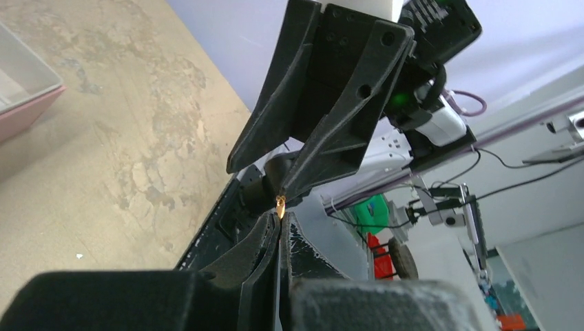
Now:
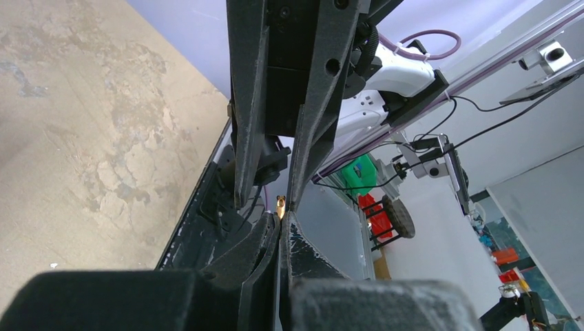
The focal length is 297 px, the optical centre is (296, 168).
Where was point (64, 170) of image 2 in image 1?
[103, 165]
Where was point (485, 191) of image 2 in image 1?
[494, 249]
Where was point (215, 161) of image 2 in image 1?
[239, 178]
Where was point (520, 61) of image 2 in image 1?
[548, 123]
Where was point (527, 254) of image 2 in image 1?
[534, 323]
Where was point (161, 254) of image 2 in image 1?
[177, 261]
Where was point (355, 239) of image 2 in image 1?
[360, 276]
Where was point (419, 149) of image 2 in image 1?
[437, 196]
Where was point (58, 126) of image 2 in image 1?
[104, 123]
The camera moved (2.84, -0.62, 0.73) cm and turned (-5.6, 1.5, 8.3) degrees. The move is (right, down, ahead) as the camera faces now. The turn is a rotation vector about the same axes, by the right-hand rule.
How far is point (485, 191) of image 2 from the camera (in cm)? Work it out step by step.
Same point in image 1: (494, 249)
Lens distortion: small
Corrected for the turn = (494, 249) rotated by (5.6, -1.5, -8.3) degrees = (487, 190)
Shift in x = 487 - 485 = 2 px, too small to triangulate
Estimated depth ≈ 273.5 cm
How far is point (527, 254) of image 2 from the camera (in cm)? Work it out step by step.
Same point in image 1: (534, 323)
Lens distortion: small
Corrected for the turn = (534, 323) rotated by (5.6, -1.5, -8.3) degrees = (529, 252)
Shift in x = 529 - 527 = 2 px, too small to triangulate
Estimated depth ≈ 229.9 cm
